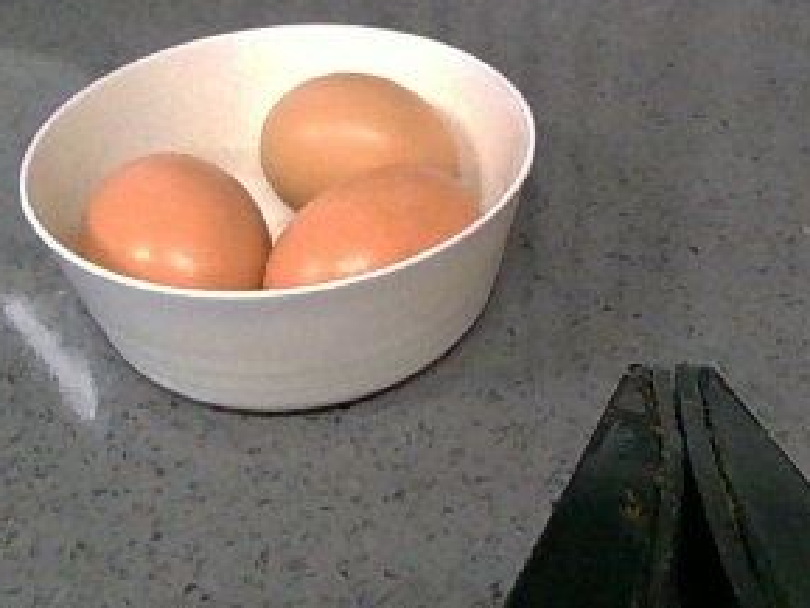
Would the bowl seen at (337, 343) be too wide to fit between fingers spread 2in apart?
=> Yes
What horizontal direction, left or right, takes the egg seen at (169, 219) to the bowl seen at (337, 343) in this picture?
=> Right
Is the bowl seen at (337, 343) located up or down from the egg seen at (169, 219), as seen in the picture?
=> Down
